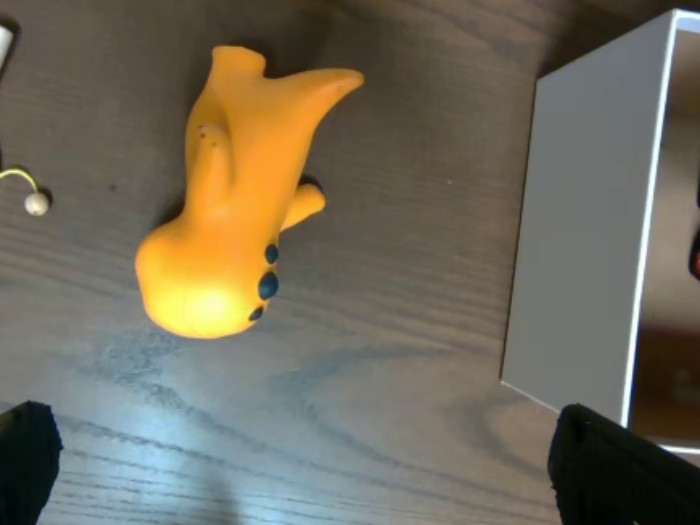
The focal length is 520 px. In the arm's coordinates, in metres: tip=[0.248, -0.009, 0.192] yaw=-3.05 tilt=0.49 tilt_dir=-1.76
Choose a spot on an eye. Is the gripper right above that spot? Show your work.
Eye: pixel (269, 281)
Going straight down, the gripper lands at: (248, 323)
Error right in the image: about 0.009 m
Error up in the image: about 0.019 m
Image right, in the arm's axes = (cos(yaw), sin(yaw)) = (cos(-3.05), sin(-3.05)) = (-0.996, -0.091)
Image up, in the arm's axes = (-sin(yaw), cos(yaw)) = (0.091, -0.996)
Move = error right * image right + error up * image up = 0.009 * (-0.996, -0.091) + 0.019 * (0.091, -0.996) = (-0.007, -0.020) m
Goal = tip + move = (0.248, -0.009) + (-0.007, -0.020) = (0.241, -0.029) m
Distance to move = sqrt((-0.007)^2 + (-0.020)^2) = 0.021 m
Lined up (within 0.02 m)? 0.021 >= 0.02, so no
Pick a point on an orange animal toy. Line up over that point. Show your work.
Orange animal toy: pixel (208, 255)
Going straight down, the gripper lands at: (248, 323)
Error right in the image: about -0.019 m
Error up in the image: about 0.032 m
Image right, in the arm's axes = (cos(yaw), sin(yaw)) = (cos(-3.05), sin(-3.05)) = (-0.996, -0.091)
Image up, in the arm's axes = (-sin(yaw), cos(yaw)) = (0.091, -0.996)
Move = error right * image right + error up * image up = -0.019 * (-0.996, -0.091) + 0.032 * (0.091, -0.996) = (0.022, -0.030) m
Goal = tip + move = (0.248, -0.009) + (0.022, -0.030) = (0.270, -0.039) m
Distance to move = sqrt(0.022^2 + (-0.030)^2) = 0.037 m
Lined up before moving (within 0.02 m)? 0.037 >= 0.02, so no
